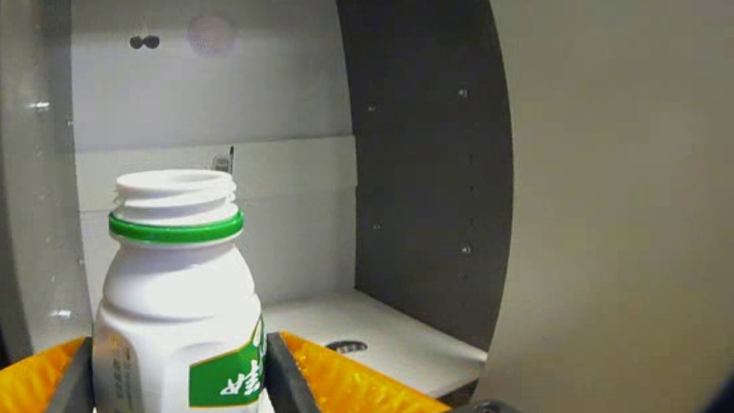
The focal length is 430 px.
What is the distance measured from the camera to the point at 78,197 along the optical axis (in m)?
0.355

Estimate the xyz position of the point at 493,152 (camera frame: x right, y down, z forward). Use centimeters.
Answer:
(11.3, -4.6, 36.0)

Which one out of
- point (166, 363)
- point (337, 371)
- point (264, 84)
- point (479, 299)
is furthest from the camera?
point (264, 84)

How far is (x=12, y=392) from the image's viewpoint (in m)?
0.079

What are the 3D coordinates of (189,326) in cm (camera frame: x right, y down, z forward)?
(-4.4, 3.8, 10.2)

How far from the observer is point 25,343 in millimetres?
145

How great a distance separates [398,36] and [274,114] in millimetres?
183

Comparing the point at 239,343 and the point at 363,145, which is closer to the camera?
the point at 239,343

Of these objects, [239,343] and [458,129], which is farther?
[458,129]

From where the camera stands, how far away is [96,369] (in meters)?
0.106

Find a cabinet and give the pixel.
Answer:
(21, 93)

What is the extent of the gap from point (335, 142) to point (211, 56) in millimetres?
195

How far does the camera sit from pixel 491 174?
0.364 metres

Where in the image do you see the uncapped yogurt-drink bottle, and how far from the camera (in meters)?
(179, 372), 0.101 meters

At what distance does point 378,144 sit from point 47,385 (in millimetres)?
453

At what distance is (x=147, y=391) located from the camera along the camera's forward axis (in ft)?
0.324

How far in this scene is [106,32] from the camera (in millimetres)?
360

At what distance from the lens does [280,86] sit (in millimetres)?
492

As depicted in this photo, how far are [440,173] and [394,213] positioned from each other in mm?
94
